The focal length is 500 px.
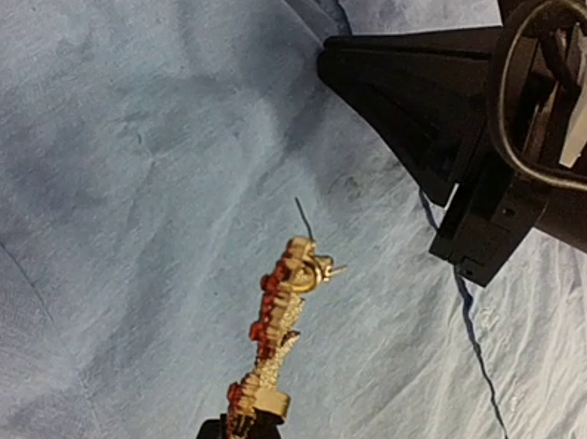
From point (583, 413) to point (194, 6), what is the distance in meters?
0.511

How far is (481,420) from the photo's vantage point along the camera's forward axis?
0.305m

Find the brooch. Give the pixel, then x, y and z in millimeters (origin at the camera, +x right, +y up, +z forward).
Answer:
[281, 322], at (-2, -19, 93)

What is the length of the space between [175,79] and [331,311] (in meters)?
0.120

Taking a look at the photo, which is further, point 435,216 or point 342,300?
point 435,216

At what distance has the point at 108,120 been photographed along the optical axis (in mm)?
158

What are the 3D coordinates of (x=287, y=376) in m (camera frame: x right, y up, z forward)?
(-0.002, -0.066, 0.207)

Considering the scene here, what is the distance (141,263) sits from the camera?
0.166 meters

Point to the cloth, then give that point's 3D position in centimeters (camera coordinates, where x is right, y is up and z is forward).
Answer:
(45,132), at (-7.9, 2.7, 14.5)

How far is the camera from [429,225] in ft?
0.856

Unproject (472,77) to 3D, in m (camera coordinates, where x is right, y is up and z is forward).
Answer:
(0.065, 0.049, 0.168)

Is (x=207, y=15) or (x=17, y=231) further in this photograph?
(x=207, y=15)

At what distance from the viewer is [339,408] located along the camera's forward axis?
226mm

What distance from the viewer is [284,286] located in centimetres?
9.5

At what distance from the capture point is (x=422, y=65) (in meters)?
0.180

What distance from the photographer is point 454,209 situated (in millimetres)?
182

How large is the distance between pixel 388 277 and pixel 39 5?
0.192 metres

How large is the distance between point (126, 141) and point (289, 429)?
13.9cm

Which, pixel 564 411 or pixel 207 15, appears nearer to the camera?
pixel 207 15
